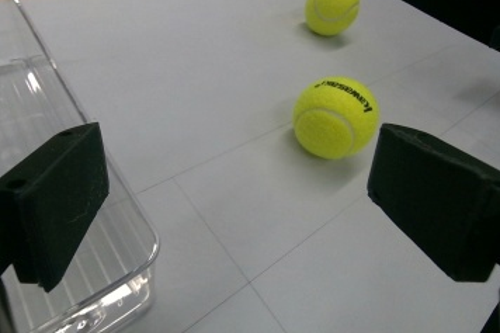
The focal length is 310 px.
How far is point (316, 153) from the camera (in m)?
0.247
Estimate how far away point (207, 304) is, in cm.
17.0
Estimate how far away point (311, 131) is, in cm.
23.4
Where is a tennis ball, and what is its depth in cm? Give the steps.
Location: (336, 110)
Opposite edges: (292, 118), (378, 118)
Apparent span = 378 - 292 = 86 px
True span ≈ 6.3 cm
Distance from the camera = focal length × true span / apparent span = 310 × 6.3 / 86 = 22.7 cm
